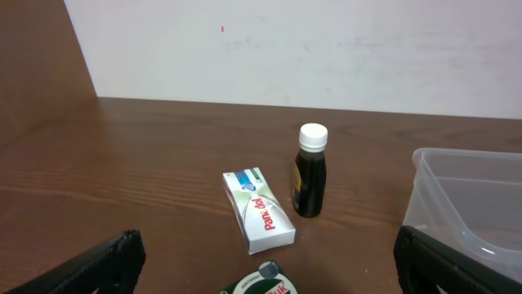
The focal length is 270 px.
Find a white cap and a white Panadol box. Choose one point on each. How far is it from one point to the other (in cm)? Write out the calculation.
White cap: at (314, 131), depth ≈ 27.6 cm
White Panadol box: at (265, 224), depth ≈ 27.6 cm
Difference in the image plane ≈ 10.9 cm
Depth difference = 27.6 - 27.6 = 0.0 cm
Straight-line distance = √(difference in the image plane² + depth difference²) = √(10.9² + 0.0²) = 10.9 cm
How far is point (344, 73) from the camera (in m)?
0.538
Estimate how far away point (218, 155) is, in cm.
44.1
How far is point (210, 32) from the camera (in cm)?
52.7
